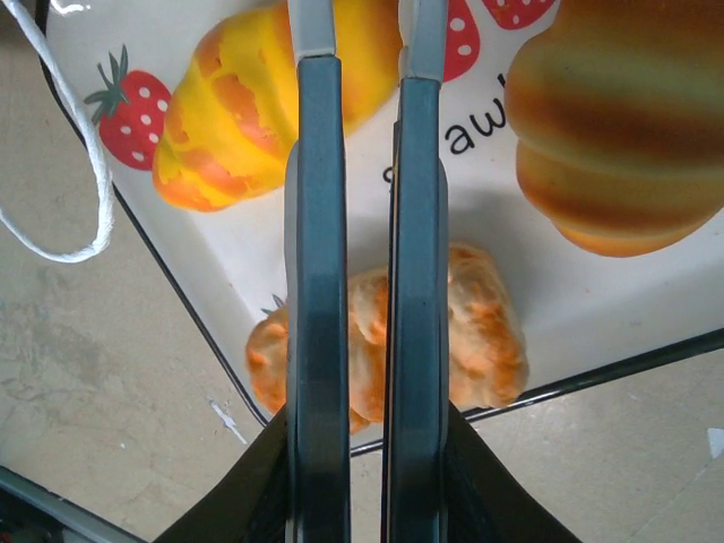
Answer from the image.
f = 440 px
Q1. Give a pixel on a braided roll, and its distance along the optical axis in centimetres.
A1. [485, 338], 14.6 cm

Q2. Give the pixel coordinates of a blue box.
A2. I'd need a view that shows the blue box, and this one doesn't.

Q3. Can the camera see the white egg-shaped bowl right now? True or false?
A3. false

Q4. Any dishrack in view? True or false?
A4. false

